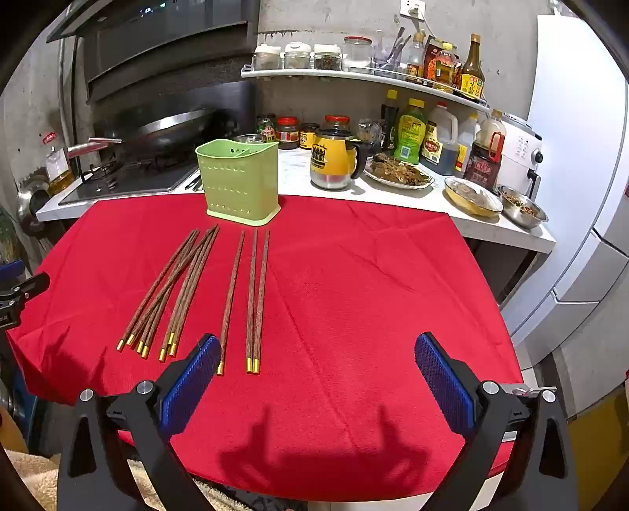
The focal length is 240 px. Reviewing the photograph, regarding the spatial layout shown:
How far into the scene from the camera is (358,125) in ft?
2.28

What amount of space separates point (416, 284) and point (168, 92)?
1.08 m

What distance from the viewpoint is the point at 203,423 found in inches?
7.21

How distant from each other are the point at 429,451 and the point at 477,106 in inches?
35.10

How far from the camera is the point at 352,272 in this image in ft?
1.13

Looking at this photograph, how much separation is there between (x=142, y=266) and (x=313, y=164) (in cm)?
40.8

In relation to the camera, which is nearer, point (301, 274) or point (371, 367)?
point (371, 367)

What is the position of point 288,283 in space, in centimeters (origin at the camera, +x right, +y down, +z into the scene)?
(-3.9, 2.1, 32.4)

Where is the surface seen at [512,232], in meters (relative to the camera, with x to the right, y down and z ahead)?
(0.548, -0.101, 0.512)

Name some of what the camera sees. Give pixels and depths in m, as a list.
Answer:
- yellow mug (334,157): 0.476 m
- counter (393,197): 0.542 m

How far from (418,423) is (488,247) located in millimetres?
892

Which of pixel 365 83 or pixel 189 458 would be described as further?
pixel 365 83

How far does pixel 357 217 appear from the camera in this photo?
1.494ft

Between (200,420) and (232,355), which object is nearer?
(200,420)

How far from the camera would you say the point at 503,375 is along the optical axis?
221mm

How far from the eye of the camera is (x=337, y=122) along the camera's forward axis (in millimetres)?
690

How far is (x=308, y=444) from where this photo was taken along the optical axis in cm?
18.1

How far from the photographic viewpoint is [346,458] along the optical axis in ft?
0.56
